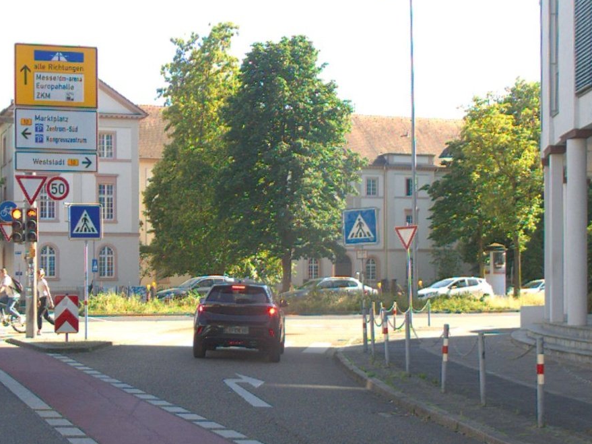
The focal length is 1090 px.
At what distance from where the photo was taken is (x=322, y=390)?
16355mm

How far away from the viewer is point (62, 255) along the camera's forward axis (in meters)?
73.0

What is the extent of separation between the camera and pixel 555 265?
941 inches

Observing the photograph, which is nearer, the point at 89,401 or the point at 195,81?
the point at 89,401

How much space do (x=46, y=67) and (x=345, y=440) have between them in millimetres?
18048

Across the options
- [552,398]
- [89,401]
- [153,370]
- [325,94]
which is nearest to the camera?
[89,401]

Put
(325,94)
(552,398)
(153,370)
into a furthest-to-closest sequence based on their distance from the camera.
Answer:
(325,94) → (153,370) → (552,398)

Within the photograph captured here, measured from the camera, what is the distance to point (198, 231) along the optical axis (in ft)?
247

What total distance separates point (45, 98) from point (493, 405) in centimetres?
1662

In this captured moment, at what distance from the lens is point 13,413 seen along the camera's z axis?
11.9 m

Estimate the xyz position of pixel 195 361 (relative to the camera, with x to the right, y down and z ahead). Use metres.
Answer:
(-1.93, 2.56, 20.83)

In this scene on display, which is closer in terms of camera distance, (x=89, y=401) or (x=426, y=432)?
(x=426, y=432)

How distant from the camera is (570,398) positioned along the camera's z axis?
46.0 feet

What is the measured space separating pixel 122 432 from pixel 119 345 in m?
13.5

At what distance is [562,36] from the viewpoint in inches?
896

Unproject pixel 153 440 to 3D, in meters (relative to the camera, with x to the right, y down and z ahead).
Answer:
(-1.37, 2.01, 10.33)

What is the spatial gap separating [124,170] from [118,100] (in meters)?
4.67

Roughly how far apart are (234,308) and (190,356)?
1.51 meters

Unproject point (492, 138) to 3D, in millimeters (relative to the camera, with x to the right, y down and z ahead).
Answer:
(9137, -3692, 52778)

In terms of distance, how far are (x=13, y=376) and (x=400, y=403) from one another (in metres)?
5.86

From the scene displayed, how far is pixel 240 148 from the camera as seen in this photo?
68600 mm

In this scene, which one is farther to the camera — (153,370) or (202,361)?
(202,361)

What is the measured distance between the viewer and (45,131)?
87.5ft
